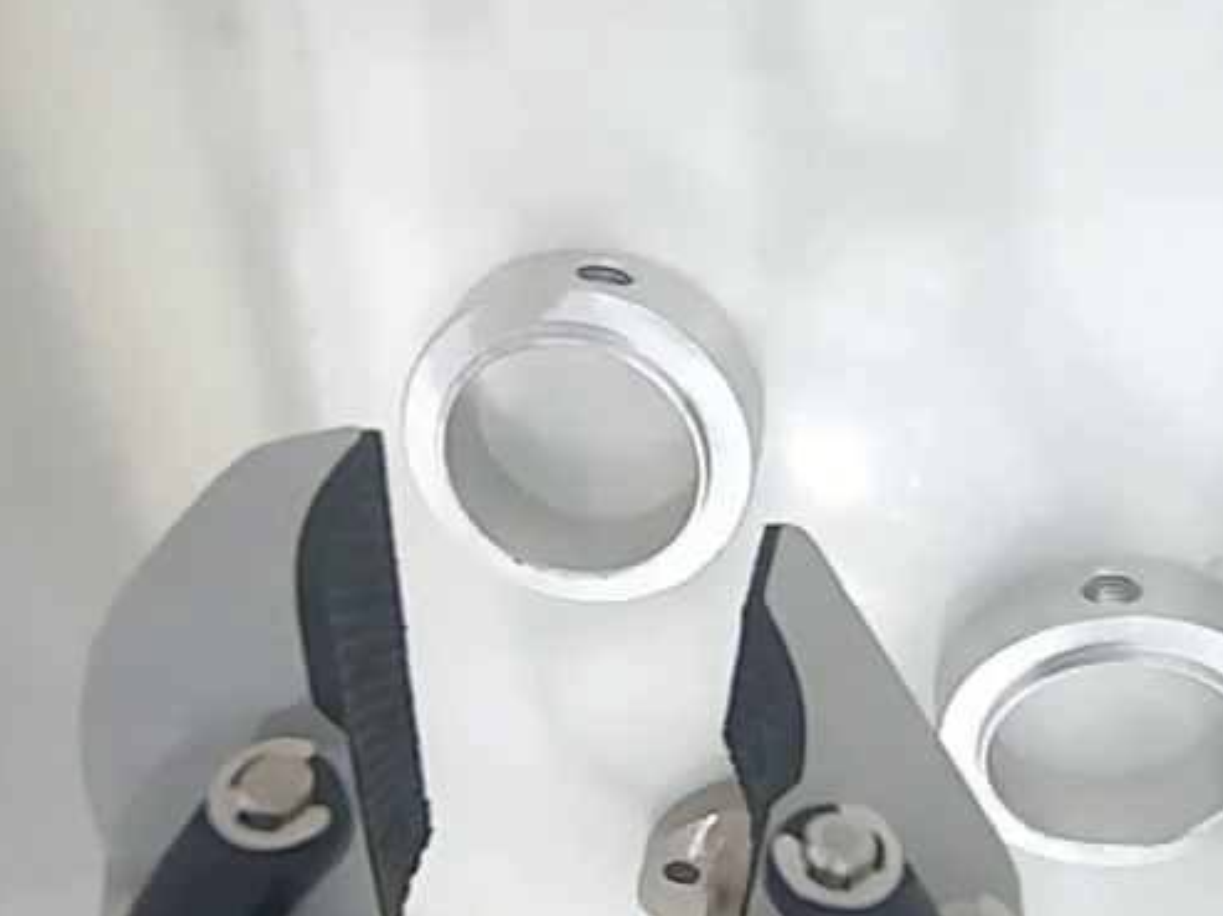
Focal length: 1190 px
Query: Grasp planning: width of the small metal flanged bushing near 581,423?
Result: 4.9 centimeters.
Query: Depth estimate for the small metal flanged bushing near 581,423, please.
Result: 17.4 centimeters.
